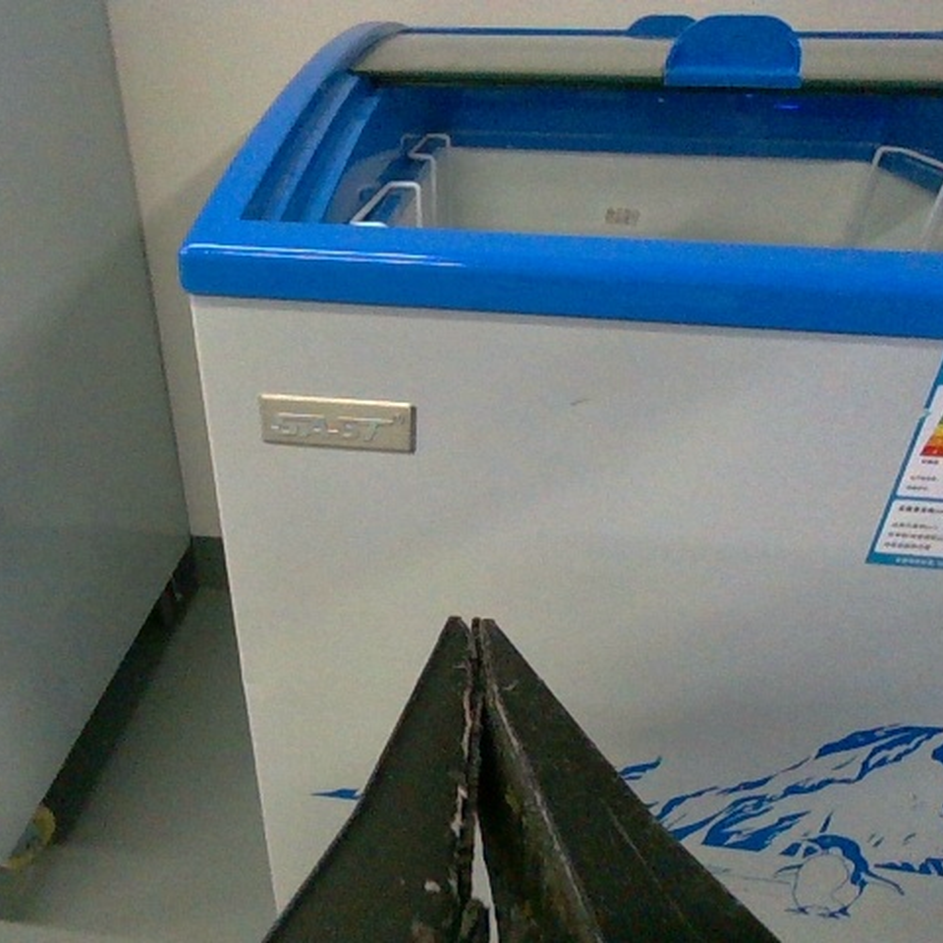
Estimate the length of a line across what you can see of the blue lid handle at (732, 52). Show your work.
Physical size: about 7.5 cm
Opposite edges: (670, 52), (800, 52)
Size in pixels = 800 - 670 = 130 px
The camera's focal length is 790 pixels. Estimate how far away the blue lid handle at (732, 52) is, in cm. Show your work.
Depth = focal length * physical size / size in pixels = 790 * 7.5 / 130 = 45.6 cm
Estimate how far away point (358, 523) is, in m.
0.383
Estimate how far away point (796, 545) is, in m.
0.352
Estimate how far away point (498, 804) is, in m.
0.080
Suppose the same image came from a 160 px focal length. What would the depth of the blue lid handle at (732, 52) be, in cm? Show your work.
Depth = focal length * physical size / size in pixels = 160 * 7.5 / 130 = 9.2 cm
